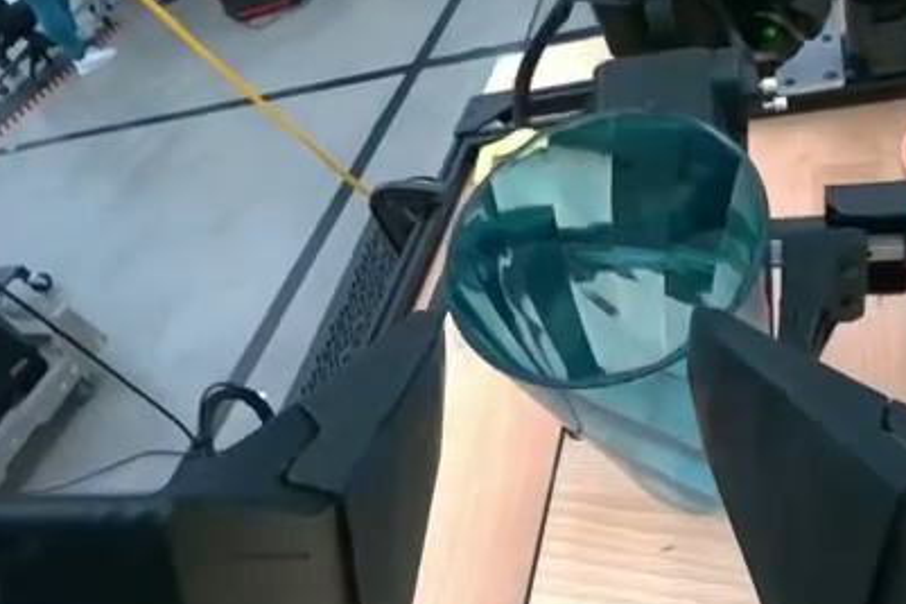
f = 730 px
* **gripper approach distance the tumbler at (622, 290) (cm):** 13.5
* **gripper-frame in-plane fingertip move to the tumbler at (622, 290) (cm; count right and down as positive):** +3.1, +5.5
